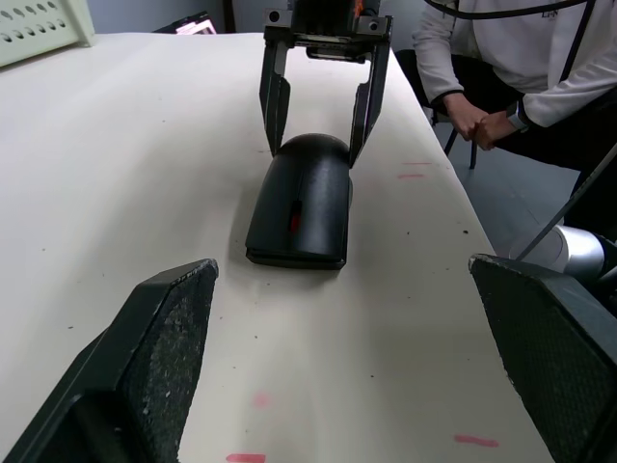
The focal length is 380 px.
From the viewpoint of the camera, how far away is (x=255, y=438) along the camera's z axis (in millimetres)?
147

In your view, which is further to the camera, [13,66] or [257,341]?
[13,66]

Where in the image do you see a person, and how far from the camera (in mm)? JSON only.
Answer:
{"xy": [502, 58], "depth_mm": 902}

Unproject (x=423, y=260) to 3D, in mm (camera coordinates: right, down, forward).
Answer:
(67, 17, 221)

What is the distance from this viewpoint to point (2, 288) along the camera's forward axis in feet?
0.70

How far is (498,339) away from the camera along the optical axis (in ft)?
0.29

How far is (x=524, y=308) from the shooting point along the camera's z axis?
7.8 cm

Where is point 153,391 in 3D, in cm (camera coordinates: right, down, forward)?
(-2.6, 2.7, 6.4)

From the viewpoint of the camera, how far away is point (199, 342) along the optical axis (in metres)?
0.09

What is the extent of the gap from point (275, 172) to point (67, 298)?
13.8 centimetres

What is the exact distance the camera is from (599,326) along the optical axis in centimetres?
6.3

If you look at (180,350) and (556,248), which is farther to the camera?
(556,248)

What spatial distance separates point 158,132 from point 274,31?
188 mm

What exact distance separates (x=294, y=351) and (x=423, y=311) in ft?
0.23

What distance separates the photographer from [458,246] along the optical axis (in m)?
0.23

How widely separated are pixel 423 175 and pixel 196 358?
251 mm

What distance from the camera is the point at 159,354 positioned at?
0.07 meters

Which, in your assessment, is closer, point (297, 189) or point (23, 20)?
point (297, 189)

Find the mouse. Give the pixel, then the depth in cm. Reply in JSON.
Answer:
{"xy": [301, 202], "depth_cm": 22.0}
